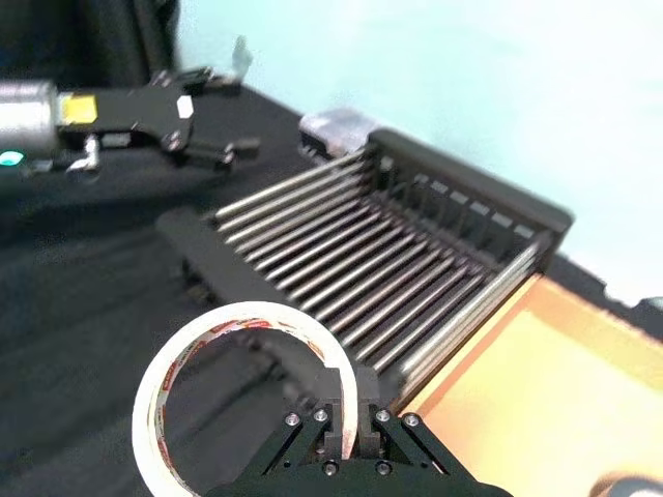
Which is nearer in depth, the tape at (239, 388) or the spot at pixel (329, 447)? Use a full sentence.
Between the spot at pixel (329, 447) and the tape at (239, 388), the nearer to the camera turns out to be the spot at pixel (329, 447).
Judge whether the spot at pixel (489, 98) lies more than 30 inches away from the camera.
Nope
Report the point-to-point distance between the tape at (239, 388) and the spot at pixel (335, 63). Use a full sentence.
Measured in 3D, the distance from the tape at (239, 388) to the spot at pixel (335, 63) is 19.1 inches.
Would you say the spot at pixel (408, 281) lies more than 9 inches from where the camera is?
Yep
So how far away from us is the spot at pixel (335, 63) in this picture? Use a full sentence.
In camera coordinates, the spot at pixel (335, 63) has a depth of 23.4 inches.
